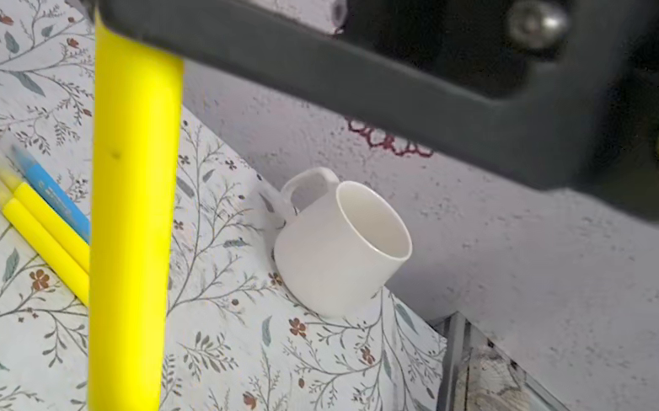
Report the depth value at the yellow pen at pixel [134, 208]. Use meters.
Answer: Close to 0.072 meters.
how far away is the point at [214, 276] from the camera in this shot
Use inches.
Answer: That's 18.5 inches.
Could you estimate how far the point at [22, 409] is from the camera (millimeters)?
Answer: I'd say 296 millimeters.
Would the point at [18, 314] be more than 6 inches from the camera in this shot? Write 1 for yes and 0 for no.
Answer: 1
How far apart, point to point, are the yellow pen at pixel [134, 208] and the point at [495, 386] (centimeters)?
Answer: That's roughly 56.6 centimeters.
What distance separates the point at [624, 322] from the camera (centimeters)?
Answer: About 68.5 centimeters.
